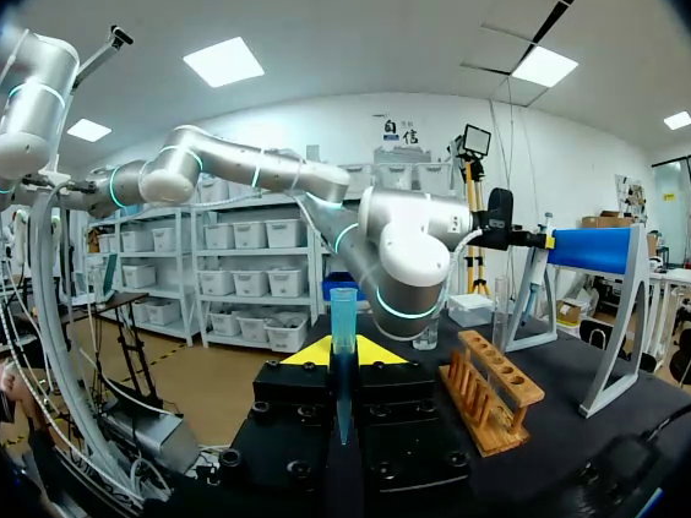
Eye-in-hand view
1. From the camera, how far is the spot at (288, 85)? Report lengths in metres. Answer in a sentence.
Seen from the camera, the spot at (288, 85) lies at a depth of 2.211 metres.
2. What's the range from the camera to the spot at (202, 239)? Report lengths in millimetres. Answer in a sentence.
Looking through the camera, the spot at (202, 239) is about 2443 millimetres away.
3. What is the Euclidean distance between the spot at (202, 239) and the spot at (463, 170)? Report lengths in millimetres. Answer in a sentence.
The vector from the spot at (202, 239) to the spot at (463, 170) has a length of 2594 millimetres.
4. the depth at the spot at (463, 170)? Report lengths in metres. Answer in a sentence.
From the lens, the spot at (463, 170) is about 1.855 metres away.
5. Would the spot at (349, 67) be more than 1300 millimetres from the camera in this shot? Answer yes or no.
Yes.
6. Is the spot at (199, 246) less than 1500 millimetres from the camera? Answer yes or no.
No.
